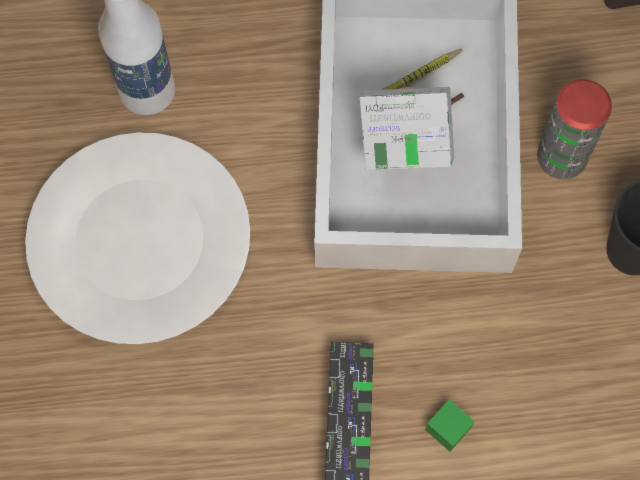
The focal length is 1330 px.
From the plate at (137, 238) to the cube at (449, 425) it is 1.2ft.
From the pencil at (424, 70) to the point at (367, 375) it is 1.1ft.
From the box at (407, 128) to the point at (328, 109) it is 0.3ft.
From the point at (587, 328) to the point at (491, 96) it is 0.9ft.
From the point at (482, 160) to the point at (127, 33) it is 1.3ft.
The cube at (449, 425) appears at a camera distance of 4.2ft.
